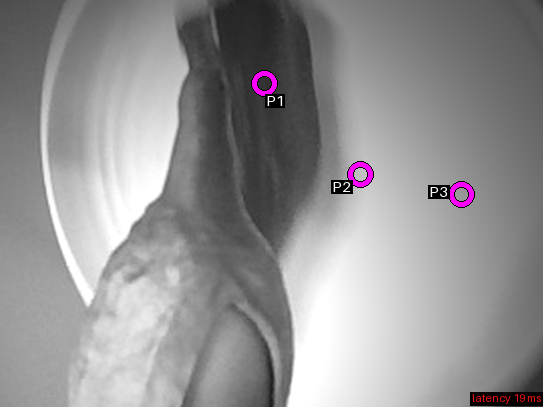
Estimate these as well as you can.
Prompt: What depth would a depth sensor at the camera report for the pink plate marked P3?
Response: 25.6 centimetres

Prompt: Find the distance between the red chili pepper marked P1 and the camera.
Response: 25.8 centimetres

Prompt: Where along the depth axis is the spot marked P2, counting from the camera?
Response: 27.1 centimetres

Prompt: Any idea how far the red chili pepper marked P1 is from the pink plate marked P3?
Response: 7.3 centimetres

